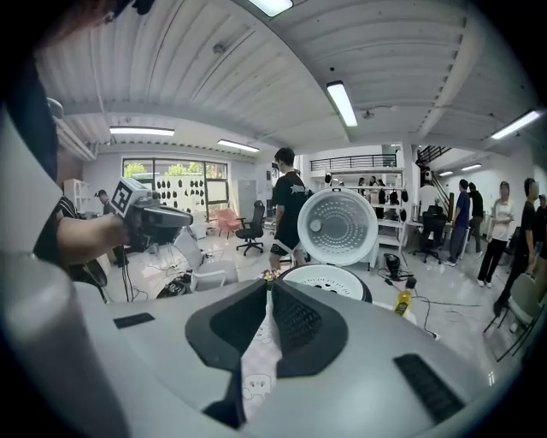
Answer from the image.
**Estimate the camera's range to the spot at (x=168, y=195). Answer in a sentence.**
The estimated depth of the spot at (x=168, y=195) from the camera is 337 centimeters.

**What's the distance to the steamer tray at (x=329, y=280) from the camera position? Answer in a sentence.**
In camera coordinates, the steamer tray at (x=329, y=280) has a depth of 38 centimeters.

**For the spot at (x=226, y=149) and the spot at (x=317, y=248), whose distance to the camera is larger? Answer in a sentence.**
Depth comparison of the spot at (x=226, y=149) and the spot at (x=317, y=248): the farther is the spot at (x=226, y=149).

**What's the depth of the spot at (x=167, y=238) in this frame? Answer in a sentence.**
Measured from the camera, the spot at (x=167, y=238) is 25 centimeters away.

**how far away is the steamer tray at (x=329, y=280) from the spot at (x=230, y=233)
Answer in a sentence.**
The distance from the spot at (x=230, y=233) to the steamer tray at (x=329, y=280) is 389 centimeters.

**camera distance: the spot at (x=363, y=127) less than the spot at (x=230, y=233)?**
Yes

